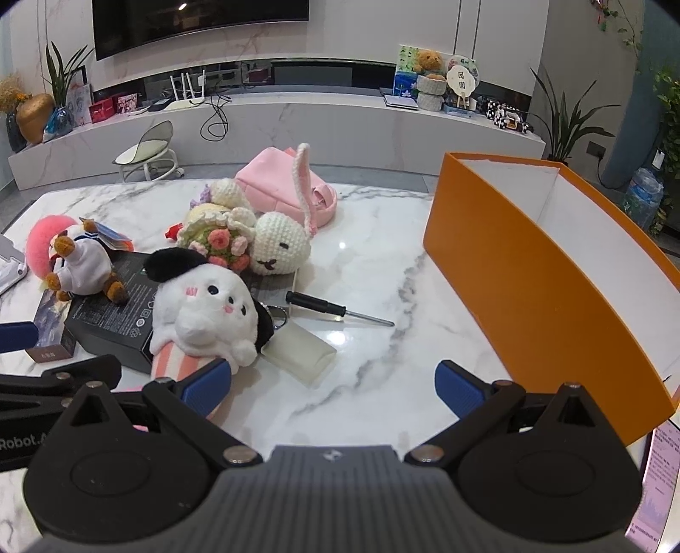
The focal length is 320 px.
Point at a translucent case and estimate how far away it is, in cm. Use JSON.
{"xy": [302, 353], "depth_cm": 23.7}
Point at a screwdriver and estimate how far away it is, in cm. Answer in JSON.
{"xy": [336, 309], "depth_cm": 26.7}
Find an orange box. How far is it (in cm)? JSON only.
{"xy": [540, 277], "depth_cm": 19.4}
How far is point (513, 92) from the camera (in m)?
1.262
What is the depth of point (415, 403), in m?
0.223
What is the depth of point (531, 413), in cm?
7.3
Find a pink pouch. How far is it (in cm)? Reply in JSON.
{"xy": [276, 183], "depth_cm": 34.8}
